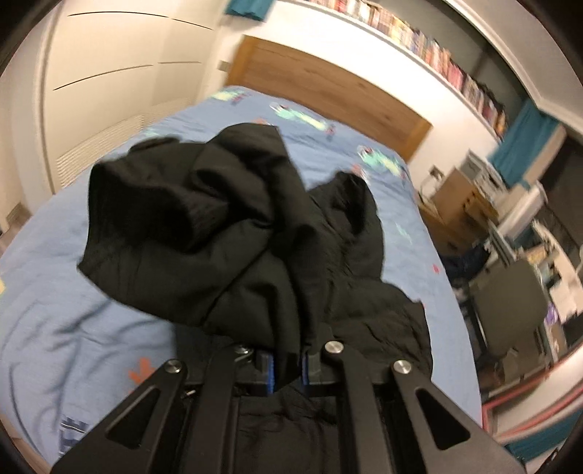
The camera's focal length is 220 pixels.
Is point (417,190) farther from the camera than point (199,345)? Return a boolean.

True

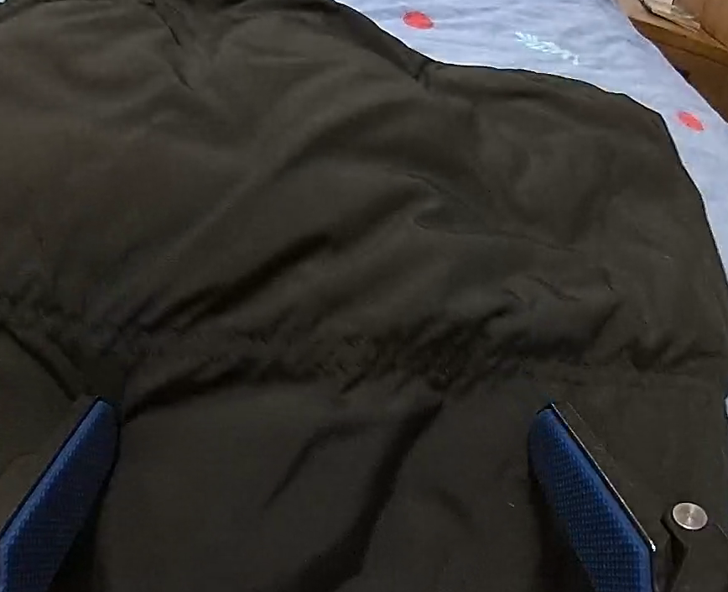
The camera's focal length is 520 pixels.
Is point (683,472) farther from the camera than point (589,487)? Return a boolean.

True

